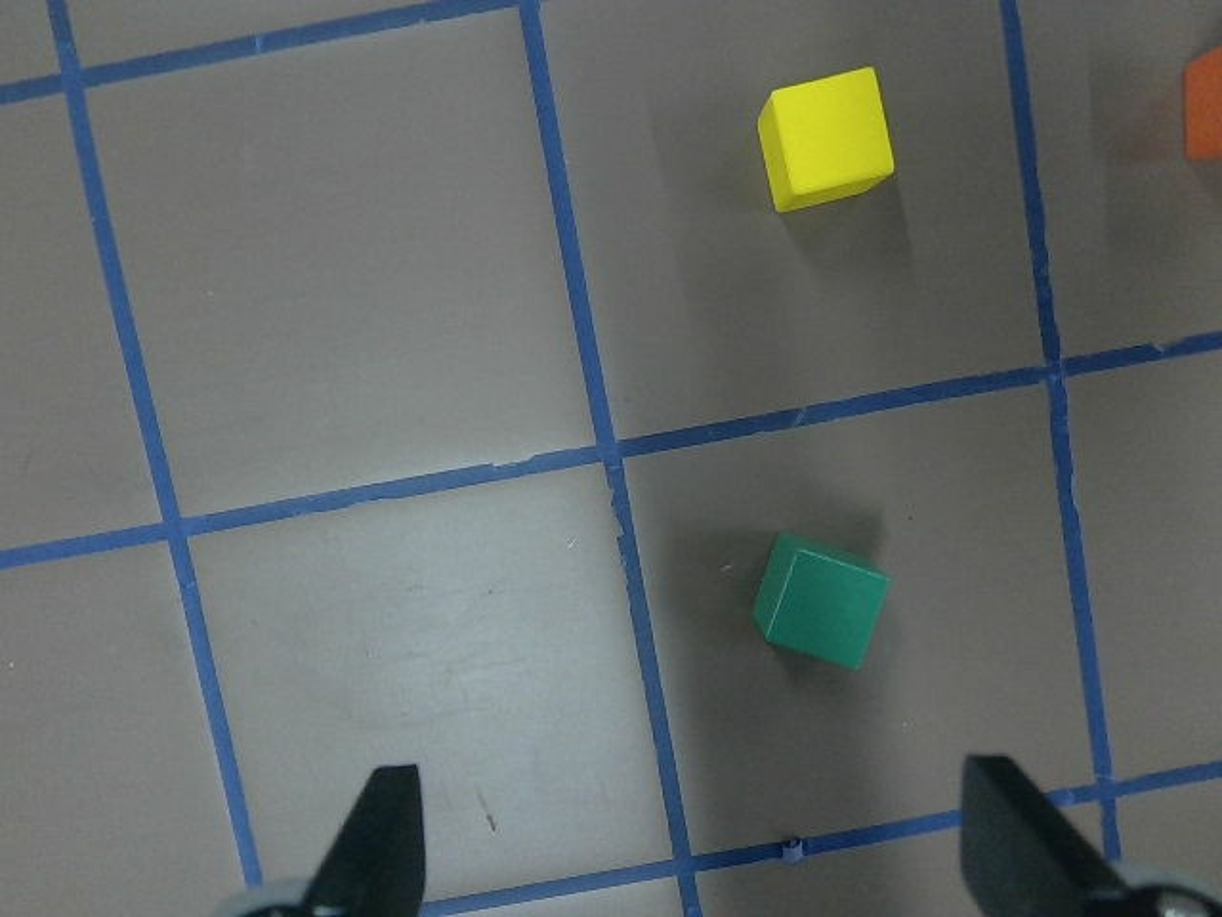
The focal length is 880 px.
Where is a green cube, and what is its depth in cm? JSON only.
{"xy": [823, 606], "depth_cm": 43.3}
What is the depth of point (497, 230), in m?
0.464
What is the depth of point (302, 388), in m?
0.471
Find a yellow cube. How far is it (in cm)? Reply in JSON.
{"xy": [827, 140], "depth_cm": 41.3}
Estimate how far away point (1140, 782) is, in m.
0.495
